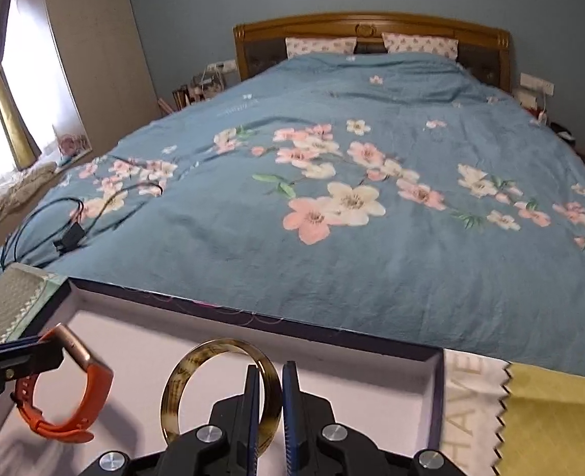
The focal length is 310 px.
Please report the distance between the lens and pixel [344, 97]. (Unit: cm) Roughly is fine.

Its depth is about 95 centimeters.

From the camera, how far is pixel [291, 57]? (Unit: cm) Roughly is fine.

Looks like 175 centimeters.

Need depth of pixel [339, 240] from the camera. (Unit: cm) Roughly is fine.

Estimated at 37 centimeters.

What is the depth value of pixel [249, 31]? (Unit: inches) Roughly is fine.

The depth is 74 inches.

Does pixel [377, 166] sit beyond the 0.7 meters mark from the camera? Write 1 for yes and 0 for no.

0

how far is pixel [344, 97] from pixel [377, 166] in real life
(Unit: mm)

Around 515 millimeters.

